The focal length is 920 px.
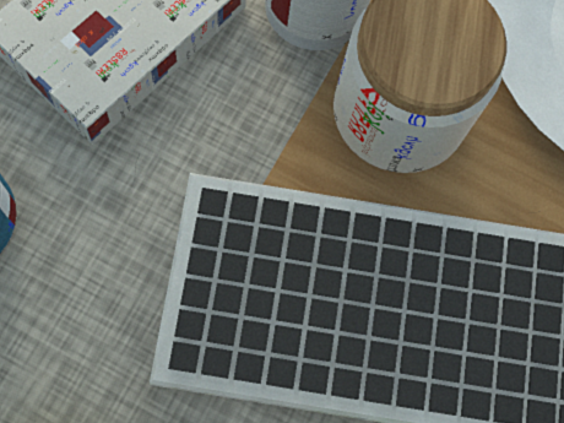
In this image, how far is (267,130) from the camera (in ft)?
1.94

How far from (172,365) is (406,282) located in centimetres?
14.8

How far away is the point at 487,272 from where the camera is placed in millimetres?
556

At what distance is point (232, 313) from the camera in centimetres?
54.2

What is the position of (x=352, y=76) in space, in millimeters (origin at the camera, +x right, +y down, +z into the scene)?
(40, -76, 517)

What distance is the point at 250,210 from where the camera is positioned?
558 millimetres

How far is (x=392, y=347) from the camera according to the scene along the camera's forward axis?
1.770ft

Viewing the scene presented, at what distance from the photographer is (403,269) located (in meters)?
0.55

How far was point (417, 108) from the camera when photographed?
1.623ft

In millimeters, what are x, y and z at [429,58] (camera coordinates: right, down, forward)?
(80, -83, 498)

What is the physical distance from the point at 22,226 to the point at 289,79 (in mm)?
195

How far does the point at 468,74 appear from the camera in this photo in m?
0.50
